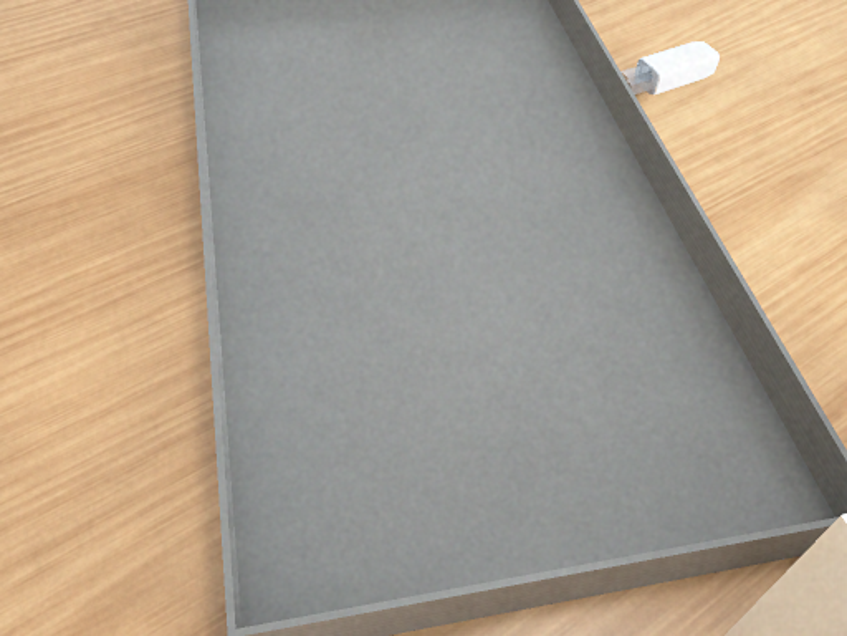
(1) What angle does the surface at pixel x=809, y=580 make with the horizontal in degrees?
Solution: 90°
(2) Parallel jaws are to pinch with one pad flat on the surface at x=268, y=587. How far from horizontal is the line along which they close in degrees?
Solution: 90°
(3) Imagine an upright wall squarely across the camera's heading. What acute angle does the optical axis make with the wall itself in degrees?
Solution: 39°
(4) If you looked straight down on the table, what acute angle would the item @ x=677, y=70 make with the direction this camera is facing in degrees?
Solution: 57°
